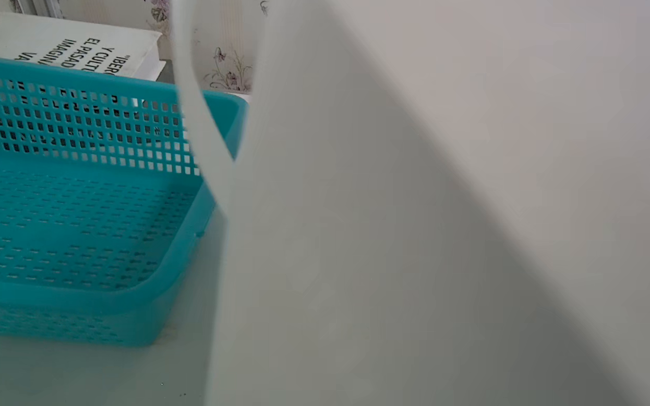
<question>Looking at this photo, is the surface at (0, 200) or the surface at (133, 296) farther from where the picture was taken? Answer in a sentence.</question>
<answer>That would be the surface at (0, 200).</answer>
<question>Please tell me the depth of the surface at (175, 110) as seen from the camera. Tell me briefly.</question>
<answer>Around 0.402 meters.</answer>
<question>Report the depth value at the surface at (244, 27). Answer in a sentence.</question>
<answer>That's 0.668 meters.</answer>
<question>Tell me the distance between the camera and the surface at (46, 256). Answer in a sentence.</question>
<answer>It's about 0.342 meters away.</answer>
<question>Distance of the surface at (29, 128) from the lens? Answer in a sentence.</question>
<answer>The depth is 0.416 meters.</answer>
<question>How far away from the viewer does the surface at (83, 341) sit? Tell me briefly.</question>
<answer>Close to 0.282 meters.</answer>
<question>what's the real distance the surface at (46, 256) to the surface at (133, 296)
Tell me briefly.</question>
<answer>Just about 0.200 meters.</answer>
